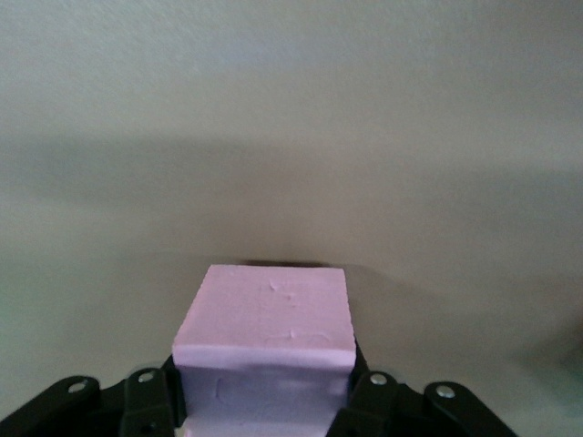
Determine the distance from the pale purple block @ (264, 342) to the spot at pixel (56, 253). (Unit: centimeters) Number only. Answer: 14.6
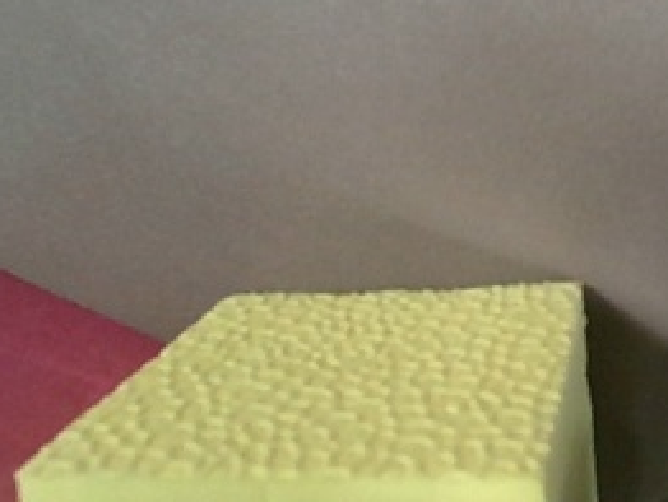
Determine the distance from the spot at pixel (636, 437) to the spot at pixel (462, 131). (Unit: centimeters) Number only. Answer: 5.6
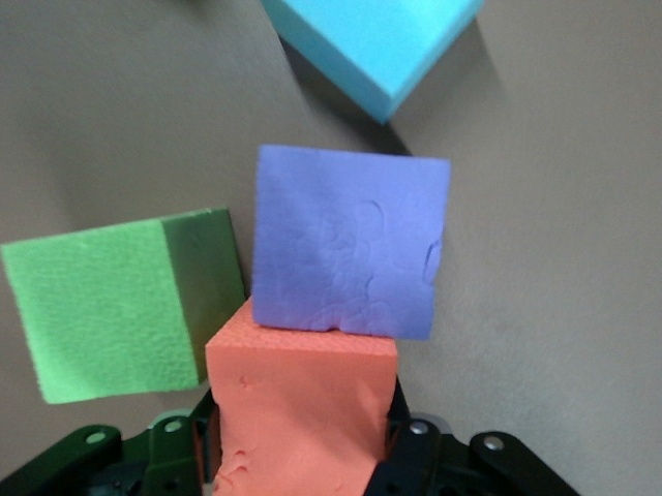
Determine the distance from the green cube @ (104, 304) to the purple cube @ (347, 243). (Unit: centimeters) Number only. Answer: 8.2
